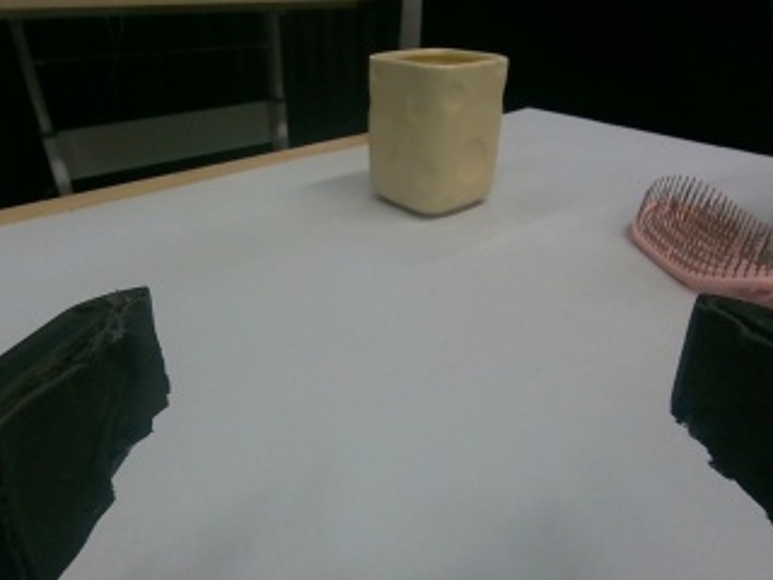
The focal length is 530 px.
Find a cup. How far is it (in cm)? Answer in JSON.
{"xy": [436, 85], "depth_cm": 34.9}
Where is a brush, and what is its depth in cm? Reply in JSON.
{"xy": [721, 250], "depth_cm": 34.1}
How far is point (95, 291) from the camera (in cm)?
31.0
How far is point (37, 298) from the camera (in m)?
0.302
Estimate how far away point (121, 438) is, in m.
0.075
